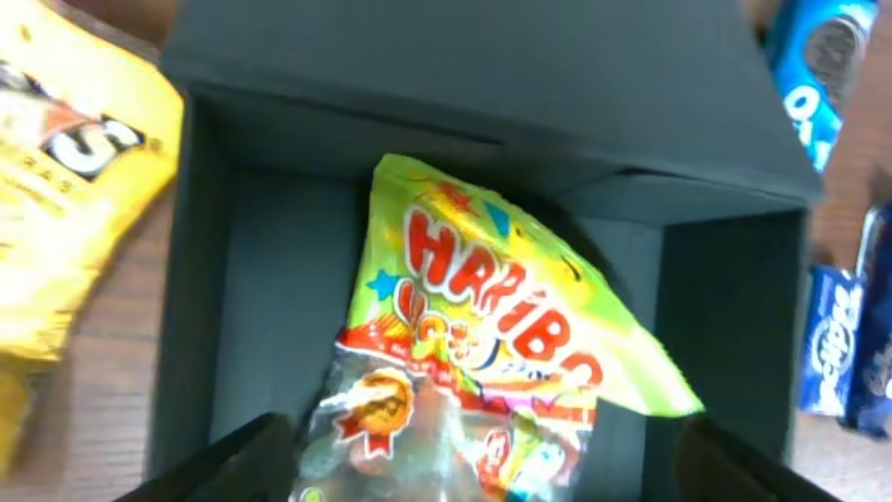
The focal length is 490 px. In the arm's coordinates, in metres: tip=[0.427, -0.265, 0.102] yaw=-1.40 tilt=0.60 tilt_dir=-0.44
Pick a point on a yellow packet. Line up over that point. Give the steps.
Yellow packet: at (91, 105)
Where the gripper would land: (393, 367)
Gap right in the image ≈ -0.087 m
Gap up in the image ≈ 0.079 m
Image right, in the arm's axes = (cos(yaw), sin(yaw)) = (cos(-1.40), sin(-1.40)) = (0.170, -0.985)
Image up, in the arm's axes = (-sin(yaw), cos(yaw)) = (0.985, 0.170)
Move = gap right × image right + gap up × image up = -0.087 × (0.170, -0.985) + 0.079 × (0.985, 0.170) = (0.063, 0.099) m
Goal = tip + move = (0.427, -0.265) + (0.063, 0.099) = (0.490, -0.166) m
Distance to move = √(0.063² + 0.099²) = 0.117 m
Lined up already (within 0.02 m)? 0.117 ≥ 0.02, so no
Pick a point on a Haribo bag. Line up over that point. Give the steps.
Haribo bag: at (493, 336)
Where the gripper would land: (393, 367)
Gap right in the image ≈ 0.033 m
Gap up in the image ≈ 0.010 m
Image right, in the arm's axes = (cos(yaw), sin(yaw)) = (cos(-1.40), sin(-1.40)) = (0.170, -0.985)
Image up, in the arm's axes = (-sin(yaw), cos(yaw)) = (0.985, 0.170)
Move = gap right × image right + gap up × image up = 0.033 × (0.170, -0.985) + 0.010 × (0.985, 0.170) = (0.015, -0.031) m
Goal = tip + move = (0.427, -0.265) + (0.015, -0.031) = (0.442, -0.296) m
Distance to move = √(0.015² + (-0.031)²) = 0.034 m
Lined up already (within 0.02 m)? 0.034 ≥ 0.02, so no
